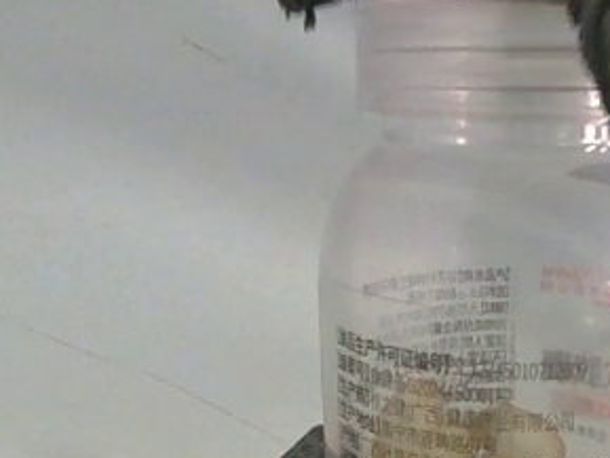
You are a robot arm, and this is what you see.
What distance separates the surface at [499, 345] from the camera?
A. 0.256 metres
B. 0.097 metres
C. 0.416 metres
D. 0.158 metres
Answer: B
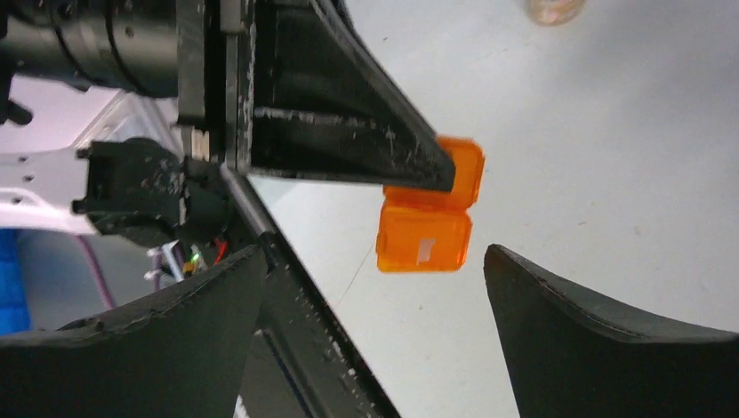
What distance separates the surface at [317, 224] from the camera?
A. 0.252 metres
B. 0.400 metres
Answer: B
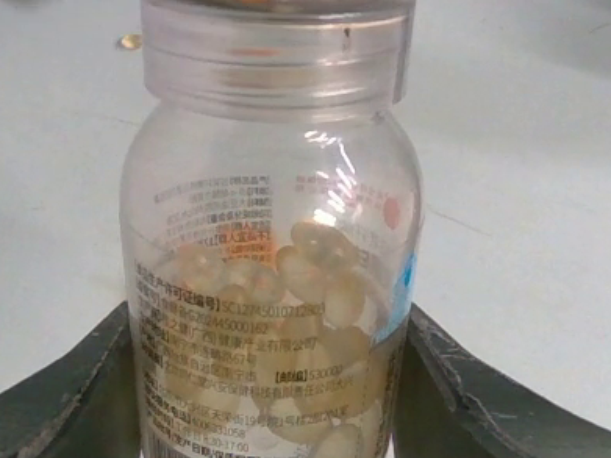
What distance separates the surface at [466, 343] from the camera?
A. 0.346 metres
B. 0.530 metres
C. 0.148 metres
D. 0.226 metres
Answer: A
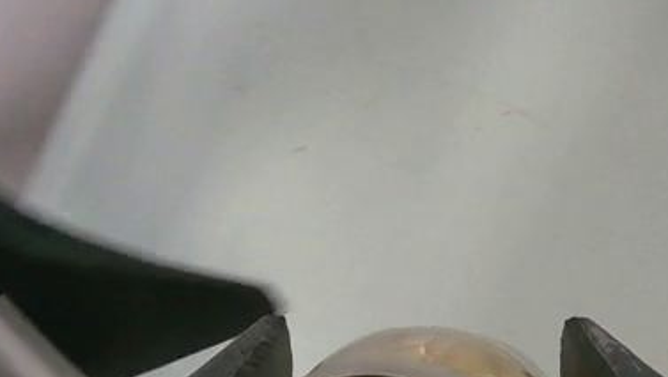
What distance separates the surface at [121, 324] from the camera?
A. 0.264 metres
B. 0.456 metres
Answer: A
